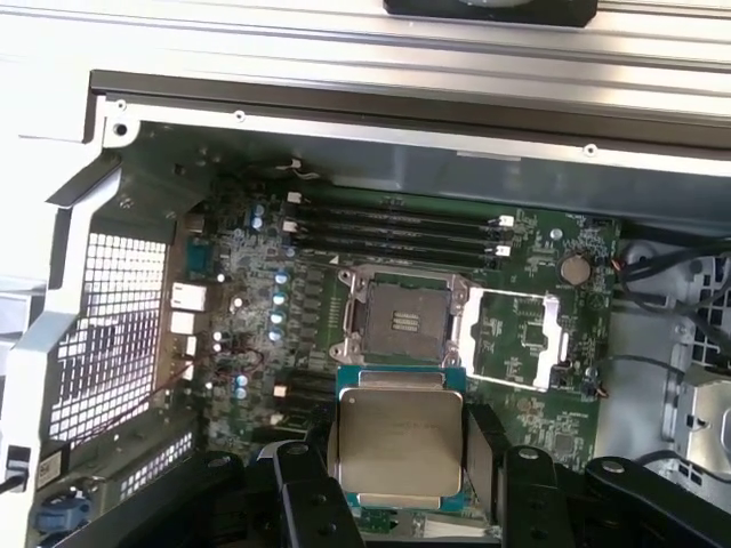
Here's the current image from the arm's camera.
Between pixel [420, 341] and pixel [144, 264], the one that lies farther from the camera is pixel [420, 341].
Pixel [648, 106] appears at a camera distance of 0.17 metres.
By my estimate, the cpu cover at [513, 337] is 0.32 metres from the camera.
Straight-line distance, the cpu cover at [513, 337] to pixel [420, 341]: 0.07 metres.
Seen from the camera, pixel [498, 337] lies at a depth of 0.32 metres.
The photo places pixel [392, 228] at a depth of 0.32 metres.
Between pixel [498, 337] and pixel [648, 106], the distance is 0.19 metres.
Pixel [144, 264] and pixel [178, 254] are 0.04 metres apart.
